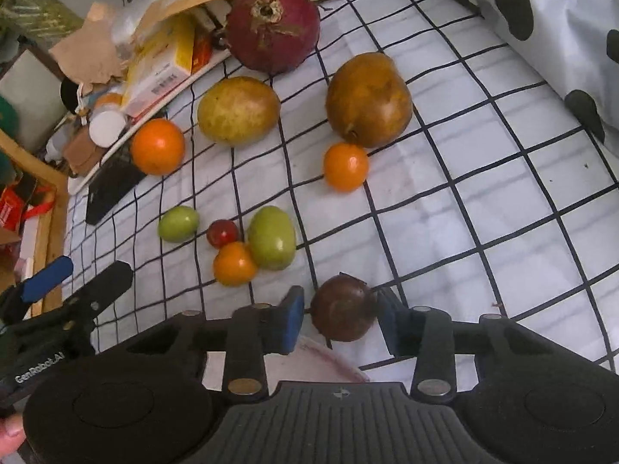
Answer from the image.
If the small green fruit @ column 178, row 225 and the dark brown round fruit @ column 343, row 306 were lined up directly in front of the lens without changing how far each is from it, which would stay fully visible, the dark brown round fruit @ column 343, row 306 or the small green fruit @ column 178, row 225?
a: the dark brown round fruit
b: the small green fruit
=> a
Suppose the image is rotated 180 degrees. Which of the large brown mango-like fruit @ column 369, row 98 or the small green fruit @ column 178, row 225 would end up nearer the bottom edge?
a: the small green fruit
b: the large brown mango-like fruit
=> b
To list the dark brown round fruit @ column 343, row 306 ahead of the small green fruit @ column 178, row 225 when naming things across the image from one edge to the other, which edge, left or right, do you begin at?
a: left
b: right
=> b
Would a stick that only spans the distance from the camera to the small green fruit @ column 178, row 225 be long enough to touch the dark brown round fruit @ column 343, row 306 from the camera?
a: yes
b: no
=> a
